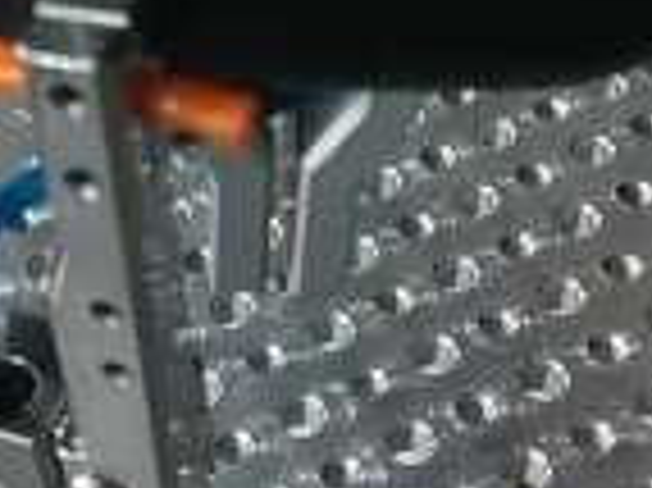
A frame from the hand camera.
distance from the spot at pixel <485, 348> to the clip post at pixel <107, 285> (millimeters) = 191
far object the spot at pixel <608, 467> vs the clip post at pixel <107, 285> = spot at pixel <608, 467>
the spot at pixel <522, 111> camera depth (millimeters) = 317
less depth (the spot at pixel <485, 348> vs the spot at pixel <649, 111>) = spot at pixel <485, 348>
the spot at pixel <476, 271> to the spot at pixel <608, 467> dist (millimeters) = 50
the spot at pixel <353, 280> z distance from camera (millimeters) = 286
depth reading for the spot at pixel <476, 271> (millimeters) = 287
